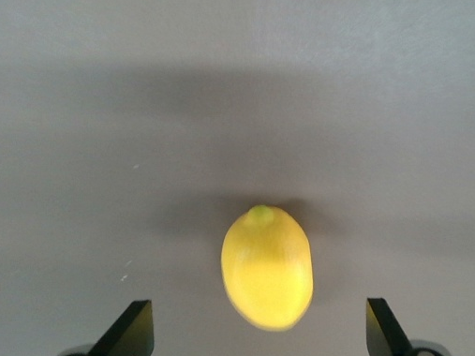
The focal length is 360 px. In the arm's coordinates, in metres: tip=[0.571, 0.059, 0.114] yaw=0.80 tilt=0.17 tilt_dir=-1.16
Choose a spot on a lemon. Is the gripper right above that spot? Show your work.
Lemon: at (266, 268)
Going straight down, the gripper lands at: (272, 234)
Offset right in the image ≈ -0.004 m
Offset up in the image ≈ -0.020 m
Image right, in the arm's axes = (cos(yaw), sin(yaw)) = (cos(0.80), sin(0.80)) = (0.697, 0.717)
Image up, in the arm's axes = (-sin(yaw), cos(yaw)) = (-0.717, 0.697)
Move = offset right * image right + offset up * image up = -0.004 * (0.697, 0.717) + (-0.020) * (-0.717, 0.697) = (0.012, -0.017) m
Target = tip + move = (0.571, 0.059) + (0.012, -0.017) = (0.583, 0.042) m
Distance to move = sqrt(0.012^2 + (-0.017)^2) = 0.021 m
Lined up (within 0.02 m)? 0.021 >= 0.02, so no
